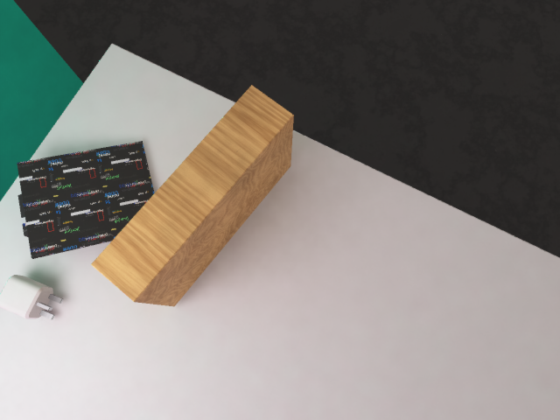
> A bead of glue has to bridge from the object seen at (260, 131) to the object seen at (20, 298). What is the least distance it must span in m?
0.102
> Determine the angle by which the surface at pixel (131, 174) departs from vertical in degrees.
78
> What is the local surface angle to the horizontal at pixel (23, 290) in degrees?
2
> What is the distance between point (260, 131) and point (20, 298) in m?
0.365
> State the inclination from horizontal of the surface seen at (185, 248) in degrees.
89
